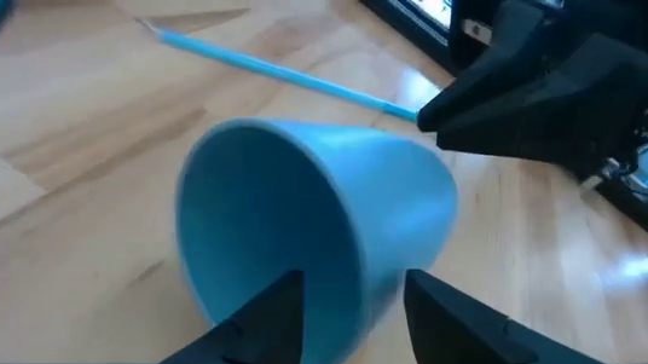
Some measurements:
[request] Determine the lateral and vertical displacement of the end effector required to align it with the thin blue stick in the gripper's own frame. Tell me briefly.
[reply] That's 95 millimeters left and 78 millimeters up.
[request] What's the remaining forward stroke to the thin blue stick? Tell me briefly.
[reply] Something like 146 millimeters.
